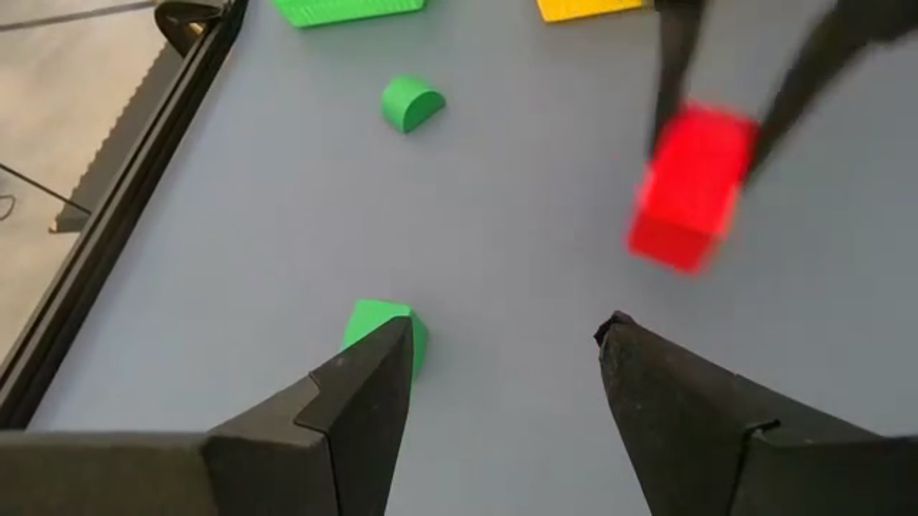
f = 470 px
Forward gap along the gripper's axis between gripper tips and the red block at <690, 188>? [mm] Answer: 61 mm more.
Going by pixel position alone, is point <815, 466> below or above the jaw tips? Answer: Point <815, 466> appears below the jaw tips in the frame.
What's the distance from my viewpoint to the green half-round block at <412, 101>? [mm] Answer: Somewhere near 309 mm.
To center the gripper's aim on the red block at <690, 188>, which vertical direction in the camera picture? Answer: The gripper should go up.
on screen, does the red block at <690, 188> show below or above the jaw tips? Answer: In the camera image, the red block at <690, 188> is above the jaw tips.
